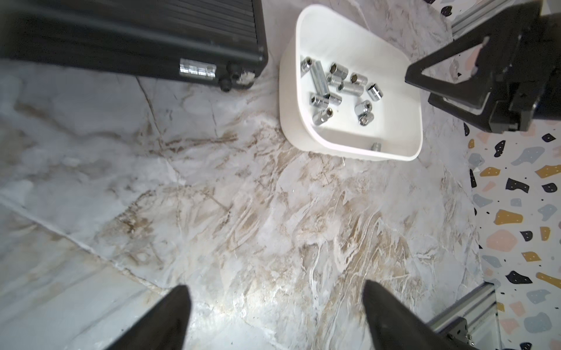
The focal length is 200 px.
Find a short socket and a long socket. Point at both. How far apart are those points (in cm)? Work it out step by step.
Short socket: at (339, 71), depth ≈ 30.7 cm
Long socket: at (318, 75), depth ≈ 29.3 cm
Offset across the image ≈ 3.9 cm
Depth offset = 30.7 − 29.3 = 1.4 cm
Distance = √(offset across the image² + depth offset²) = √(3.9² + 1.4²) = 4.1 cm
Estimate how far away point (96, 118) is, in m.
0.18
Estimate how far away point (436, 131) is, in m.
0.47
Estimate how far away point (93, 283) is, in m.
0.17
